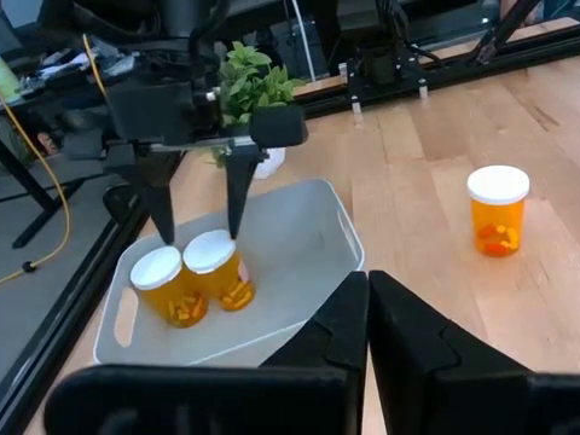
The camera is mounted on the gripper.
Picture-wise, does getting the cap at (x=155, y=271) to the orange pill bottle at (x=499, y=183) require moving it down or up? Up.
From this view, does the cap at (x=155, y=271) appear wider than 3 cm? True or false? True.
Across the image, toward the cap at (x=155, y=271), which way does the orange pill bottle need to go? Left or right? Left.
